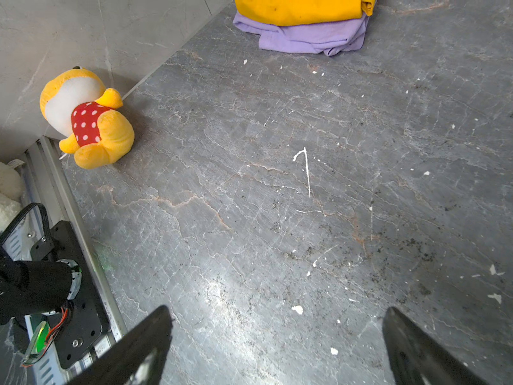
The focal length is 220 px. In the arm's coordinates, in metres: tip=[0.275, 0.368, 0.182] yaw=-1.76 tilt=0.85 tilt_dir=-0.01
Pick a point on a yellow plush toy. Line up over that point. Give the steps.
Yellow plush toy: at (87, 116)
Where the gripper would land: (311, 295)
Offset right in the picture ≈ -0.335 m
Offset up in the picture ≈ 0.234 m
Picture right, in the arm's axes = (cos(yaw), sin(yaw)) = (cos(-1.76), sin(-1.76)) = (-0.188, -0.982)
Picture up, in the arm's axes = (-sin(yaw), cos(yaw)) = (0.982, -0.188)
Move = offset right × picture right + offset up × picture up = -0.335 × (-0.188, -0.982) + 0.234 × (0.982, -0.188) = (0.293, 0.285) m
New position = tip + move = (0.275, 0.368) + (0.293, 0.285) = (0.568, 0.653) m
Distance to move = √(0.293² + 0.285²) = 0.409 m
Lined up to begin with (within 0.02 m)? 0.409 ≥ 0.02, so no
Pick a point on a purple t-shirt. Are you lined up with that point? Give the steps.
Purple t-shirt: at (310, 36)
Where the gripper would land: (311, 295)
Offset right in the picture ≈ 0.015 m
Offset up in the picture ≈ 0.344 m
Picture right, in the arm's axes = (cos(yaw), sin(yaw)) = (cos(-1.76), sin(-1.76)) = (-0.188, -0.982)
Picture up, in the arm's axes = (-sin(yaw), cos(yaw)) = (0.982, -0.188)
Move = offset right × picture right + offset up × picture up = 0.015 × (-0.188, -0.982) + 0.344 × (0.982, -0.188) = (0.335, -0.079) m
New position = tip + move = (0.275, 0.368) + (0.335, -0.079) = (0.610, 0.289) m
Distance to move = √(0.335² + (-0.079)²) = 0.344 m
Lined up (within 0.02 m)? 0.344 ≥ 0.02, so no
